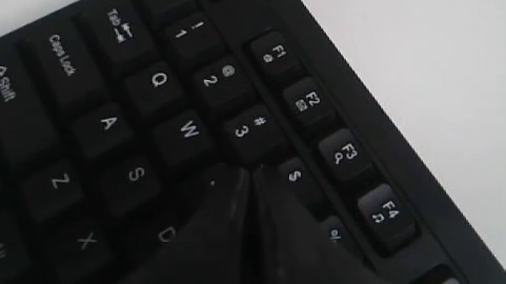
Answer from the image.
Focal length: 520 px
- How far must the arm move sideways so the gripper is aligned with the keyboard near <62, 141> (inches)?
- About 2.1 in left.
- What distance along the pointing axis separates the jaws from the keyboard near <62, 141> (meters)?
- Roughly 0.036 m.
